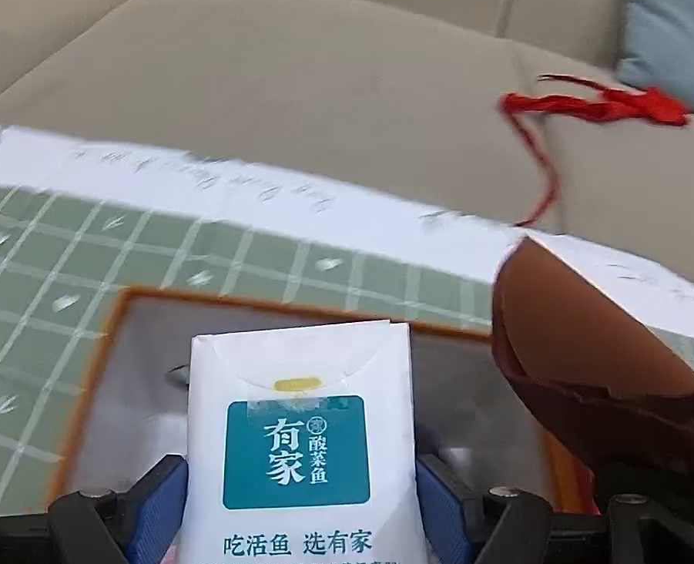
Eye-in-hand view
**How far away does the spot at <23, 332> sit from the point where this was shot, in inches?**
14.5 in

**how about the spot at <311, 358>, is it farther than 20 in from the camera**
no

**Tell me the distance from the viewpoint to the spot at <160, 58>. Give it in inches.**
28.5 in

